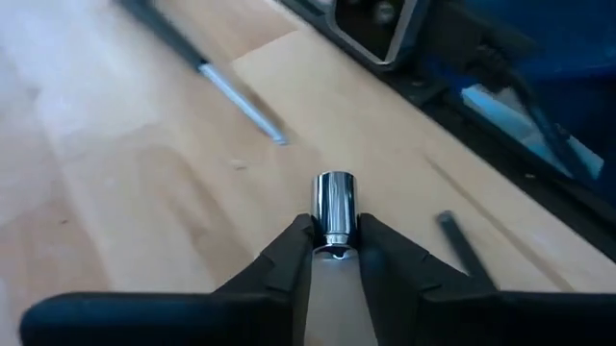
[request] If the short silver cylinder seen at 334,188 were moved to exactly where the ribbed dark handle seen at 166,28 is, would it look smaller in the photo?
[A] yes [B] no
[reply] A
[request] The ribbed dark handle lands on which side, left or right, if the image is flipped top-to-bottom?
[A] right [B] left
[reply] B
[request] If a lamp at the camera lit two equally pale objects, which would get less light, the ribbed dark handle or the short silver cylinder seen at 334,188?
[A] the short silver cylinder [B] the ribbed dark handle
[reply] B
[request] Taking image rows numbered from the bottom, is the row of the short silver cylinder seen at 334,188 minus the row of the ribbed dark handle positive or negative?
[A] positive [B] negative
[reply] B
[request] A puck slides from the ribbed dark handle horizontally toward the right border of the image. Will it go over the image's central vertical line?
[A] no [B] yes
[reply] B
